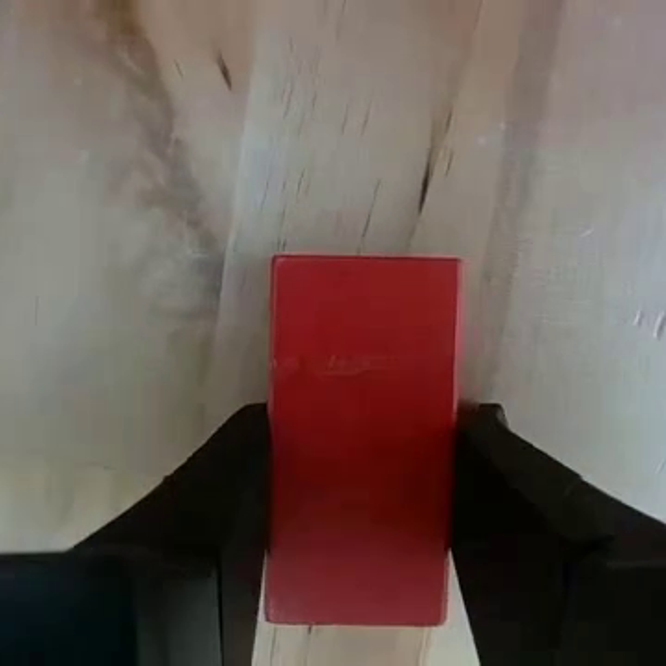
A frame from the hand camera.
Query: How wide is the red block where the fingers would close on it? Reply in plain English.
Result: 2.7 cm or so.
Query: Report the longest visible dimension of the red block. Reply in plain English.
Result: 5.6 cm, roughly.
Query: How far from the camera would you say the red block is? Reply in plain English.
Result: The red block sits about 9.0 cm away.
